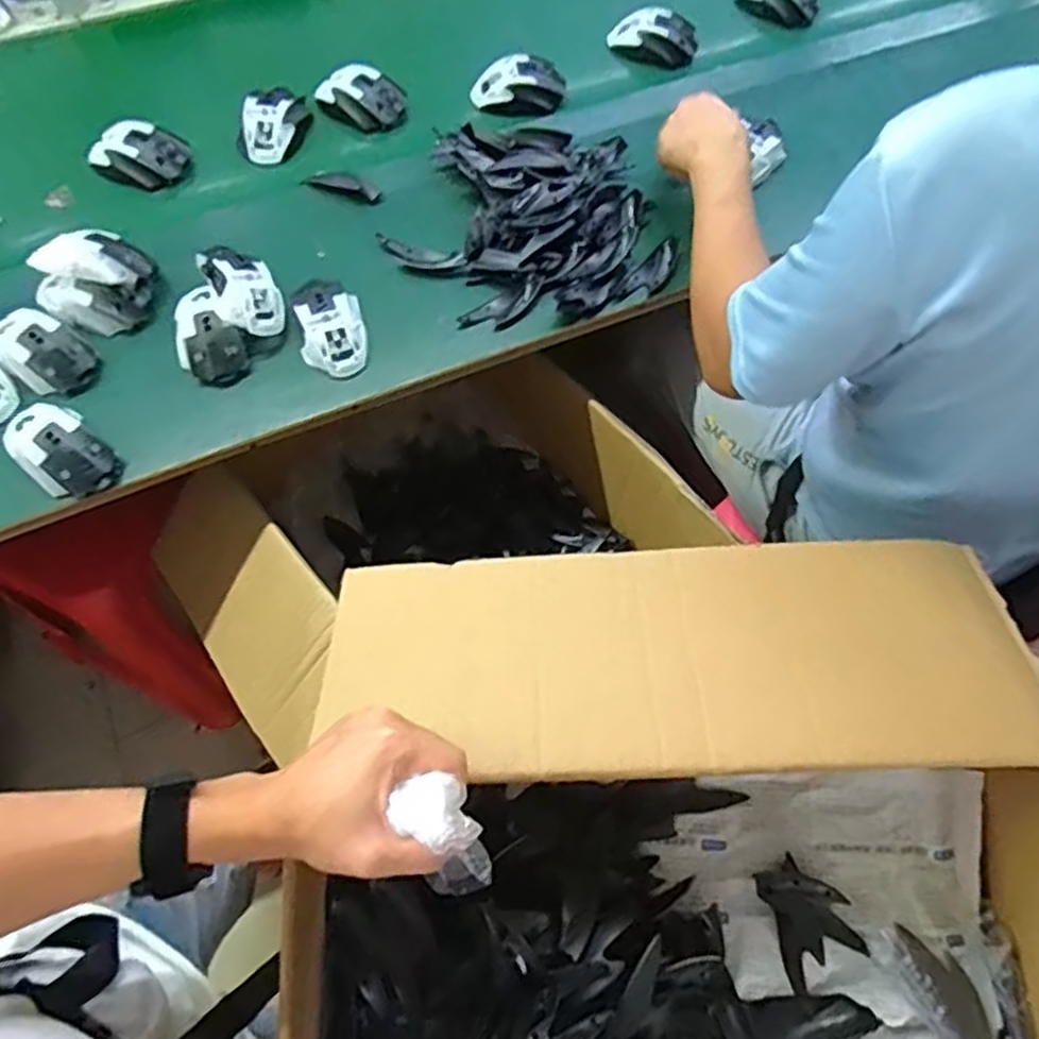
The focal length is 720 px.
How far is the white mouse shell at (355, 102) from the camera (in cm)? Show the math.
Endpoints: (324, 79), (406, 119)
Physical size ≈ 11.4 cm
Size in pixels = sqrt((406 - 324)^2 + (119 - 79)^2) = 91 px
Distance = focal length * physical size / size in pixels = 720 * 11.4 / 91 = 90.2 cm
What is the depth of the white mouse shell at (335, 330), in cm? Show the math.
Endpoints: (332, 282), (332, 379)
Physical size ≈ 10.0 cm
Size in pixels = 379 - 282 = 97 px
Distance = focal length * physical size / size in pixels = 720 * 10.0 / 97 = 74.2 cm
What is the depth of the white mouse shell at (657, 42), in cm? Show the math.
Endpoints: (607, 33), (696, 54)
Physical size ≈ 12.2 cm
Size in pixels = sqrt((696 - 607)^2 + (54 - 33)^2) = 91 px
Distance = focal length * physical size / size in pixels = 720 * 12.2 / 91 = 96.5 cm
